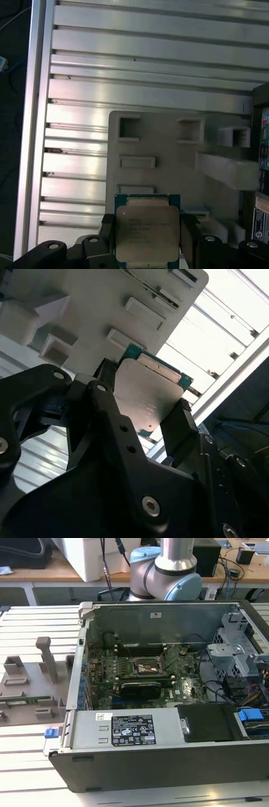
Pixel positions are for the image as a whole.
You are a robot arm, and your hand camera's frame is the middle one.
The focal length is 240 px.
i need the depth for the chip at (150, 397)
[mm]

About 148 millimetres.

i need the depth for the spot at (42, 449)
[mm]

About 444 millimetres.

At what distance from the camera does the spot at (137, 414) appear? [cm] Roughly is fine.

About 15 centimetres.

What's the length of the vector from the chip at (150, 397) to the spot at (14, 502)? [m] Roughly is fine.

About 0.10 metres.

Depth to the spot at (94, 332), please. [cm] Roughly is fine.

About 33 centimetres.

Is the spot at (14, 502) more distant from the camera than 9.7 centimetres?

No.

